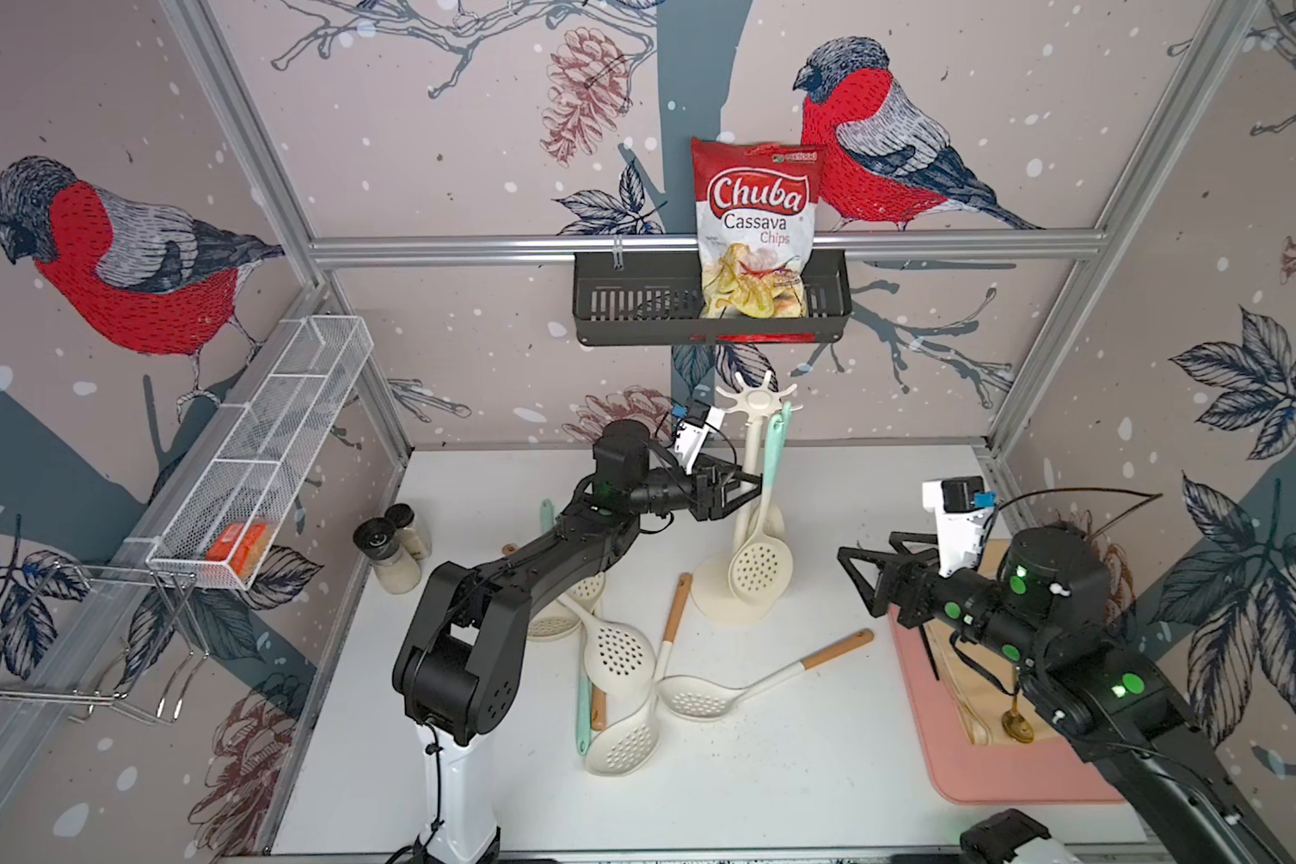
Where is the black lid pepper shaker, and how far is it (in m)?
(376, 537), 0.954 m
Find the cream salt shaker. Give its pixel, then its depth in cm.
(400, 513), 100.2 cm
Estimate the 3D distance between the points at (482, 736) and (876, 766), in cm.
56.3
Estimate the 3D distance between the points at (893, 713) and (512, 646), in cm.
60.6
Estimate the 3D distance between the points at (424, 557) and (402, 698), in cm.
55.2
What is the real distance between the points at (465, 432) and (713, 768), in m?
0.789
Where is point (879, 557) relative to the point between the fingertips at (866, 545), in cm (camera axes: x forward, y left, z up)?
-8.2, 1.4, -0.5
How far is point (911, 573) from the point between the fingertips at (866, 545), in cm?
10.3
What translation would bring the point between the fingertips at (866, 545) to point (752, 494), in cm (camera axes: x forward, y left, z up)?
11.6, 10.9, 5.6
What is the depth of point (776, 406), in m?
0.719
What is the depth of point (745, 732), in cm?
87.4
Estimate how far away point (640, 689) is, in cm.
89.7
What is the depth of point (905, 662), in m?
0.928
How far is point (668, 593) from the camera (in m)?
1.015
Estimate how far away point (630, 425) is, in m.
0.745
